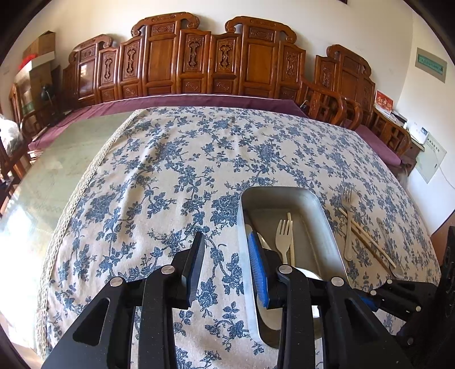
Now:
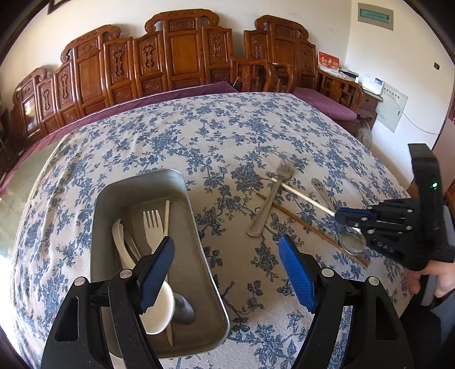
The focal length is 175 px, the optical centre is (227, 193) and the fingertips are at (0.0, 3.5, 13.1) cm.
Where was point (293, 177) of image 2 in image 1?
[366, 214]
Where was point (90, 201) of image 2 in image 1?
[198, 193]
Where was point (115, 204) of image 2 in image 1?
[245, 206]
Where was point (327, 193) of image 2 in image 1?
[385, 231]
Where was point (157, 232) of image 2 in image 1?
[286, 239]
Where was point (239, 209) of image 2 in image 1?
[337, 231]
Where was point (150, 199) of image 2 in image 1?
[272, 208]
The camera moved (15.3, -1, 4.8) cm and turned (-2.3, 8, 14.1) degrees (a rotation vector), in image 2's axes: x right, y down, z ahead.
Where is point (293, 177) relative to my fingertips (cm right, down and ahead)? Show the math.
In image 1: (366, 214)
Lens distortion: too large to triangulate
Depth by eye ≈ 29.3 cm
Right of the camera ≈ 11.7 cm
Down from the camera ≈ -2.8 cm
Offset = (right, down, depth) − fingertips = (11.7, -2.8, 29.3) − (0.0, 3.5, 13.1) = (11.7, -6.3, 16.2) cm
Would the fingertips close on that exact spot? no
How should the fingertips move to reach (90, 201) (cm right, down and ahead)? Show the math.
In image 1: (198, 193)
Lens distortion: too large to triangulate
Depth by eye ≈ 24.2 cm
Right of the camera ≈ -24.3 cm
Down from the camera ≈ 1.6 cm
Offset = (right, down, depth) − fingertips = (-24.3, 1.6, 24.2) − (0.0, 3.5, 13.1) = (-24.3, -1.9, 11.1) cm
Would the fingertips close on that exact spot? no
